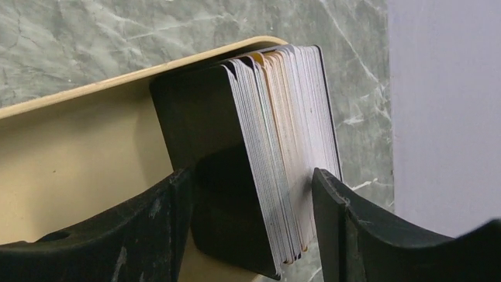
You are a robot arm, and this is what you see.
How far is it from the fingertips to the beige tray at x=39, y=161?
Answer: Around 8.3 cm, I'd say.
